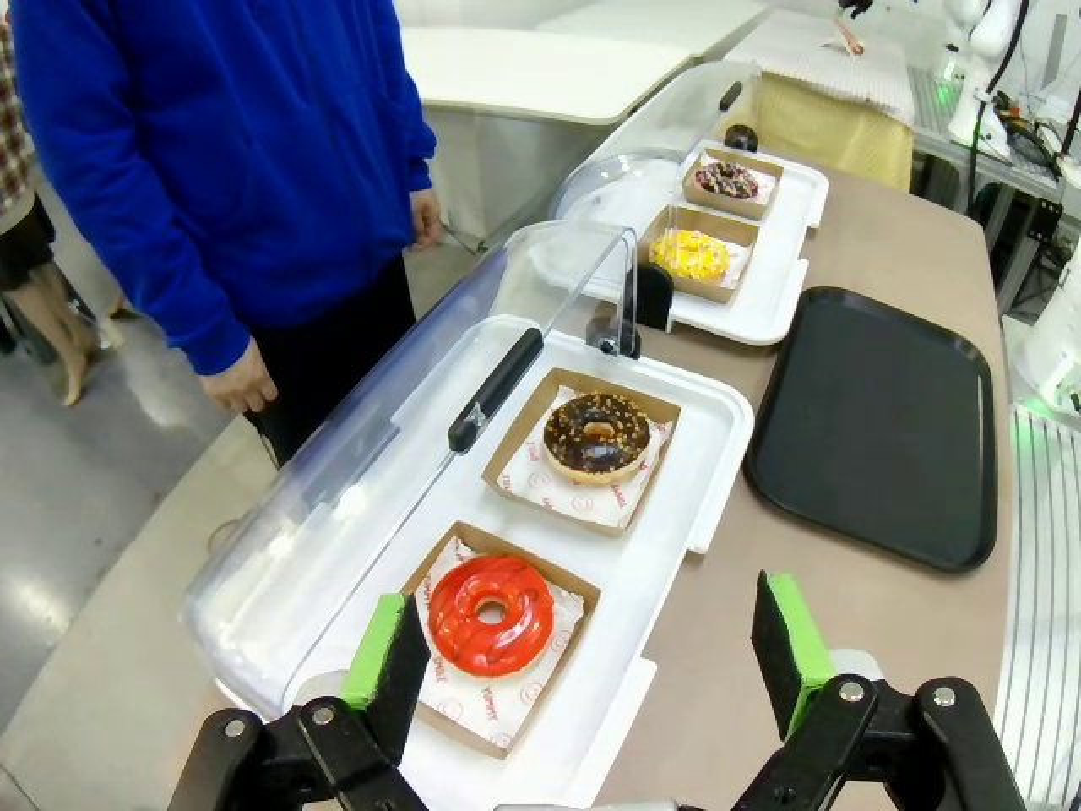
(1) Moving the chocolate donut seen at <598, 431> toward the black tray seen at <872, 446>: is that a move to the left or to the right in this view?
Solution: right
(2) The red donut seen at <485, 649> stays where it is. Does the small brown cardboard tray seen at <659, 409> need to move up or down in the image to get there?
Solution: down
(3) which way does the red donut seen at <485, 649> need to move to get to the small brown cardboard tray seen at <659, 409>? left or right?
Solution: right
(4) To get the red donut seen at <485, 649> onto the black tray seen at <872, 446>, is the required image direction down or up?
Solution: up
